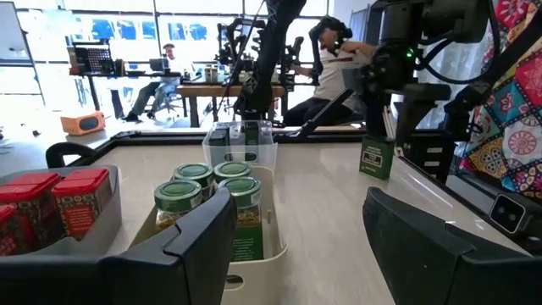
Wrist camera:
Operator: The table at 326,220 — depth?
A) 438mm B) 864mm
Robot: A
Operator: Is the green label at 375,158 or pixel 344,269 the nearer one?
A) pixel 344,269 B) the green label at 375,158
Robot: A
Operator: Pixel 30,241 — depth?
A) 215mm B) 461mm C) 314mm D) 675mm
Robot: C
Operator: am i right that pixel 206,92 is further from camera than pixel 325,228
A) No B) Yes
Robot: B
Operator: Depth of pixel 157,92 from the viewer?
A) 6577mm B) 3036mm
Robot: B
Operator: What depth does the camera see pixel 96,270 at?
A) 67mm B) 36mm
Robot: B
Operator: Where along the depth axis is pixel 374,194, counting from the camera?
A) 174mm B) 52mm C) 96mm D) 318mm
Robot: C
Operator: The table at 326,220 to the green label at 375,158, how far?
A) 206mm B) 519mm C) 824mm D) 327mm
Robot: A
